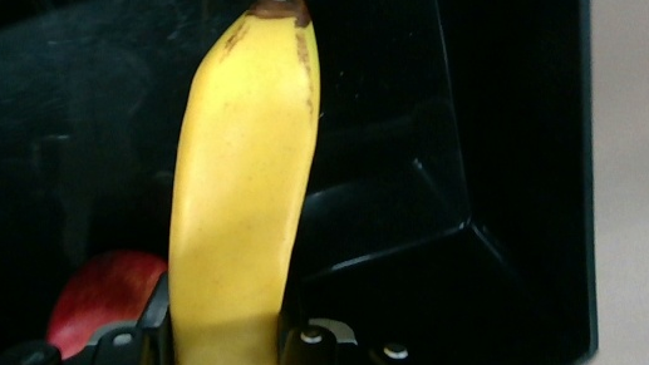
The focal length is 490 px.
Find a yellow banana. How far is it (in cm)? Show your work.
Position in the image: (246, 173)
Opposite edges: (174, 193), (300, 213)
Span in pixels = √((300 - 174)² + (213 - 193)²) = 128 px
Actual span ≈ 3.3 cm
Distance = focal length · actual span / span in pixels = 490 · 3.3 / 128 = 12.6 cm
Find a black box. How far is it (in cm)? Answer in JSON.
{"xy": [509, 225], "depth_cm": 26.8}
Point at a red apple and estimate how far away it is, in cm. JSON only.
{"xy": [108, 291], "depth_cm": 25.1}
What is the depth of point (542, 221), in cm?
23.2
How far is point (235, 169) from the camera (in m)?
0.12
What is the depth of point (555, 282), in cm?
24.1
